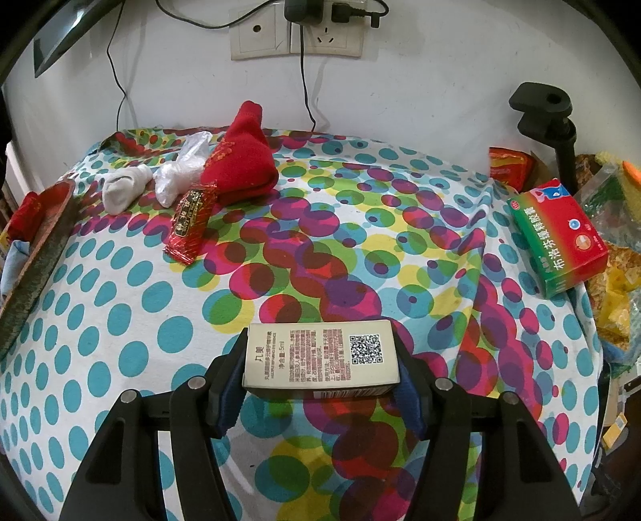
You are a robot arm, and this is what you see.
1. From this vantage point, how far off is the spot at pixel (480, 412) (centimetres)? Roughly is fine.
6
2. Taking depth into account, what's the distance between the spot at pixel (321, 268) and the spot at pixel (480, 412) (centimetres)? Roughly is fine.
12
3. I wonder if the spot at pixel (321, 268) is further away from the camera than the spot at pixel (277, 216).
No.
4. Let me know the depth of the spot at pixel (247, 355). I need it in centimetres. Roughly is fine.
9
5. Give me the depth of the spot at pixel (451, 339). I need it in centimetres. Roughly is fine.
11
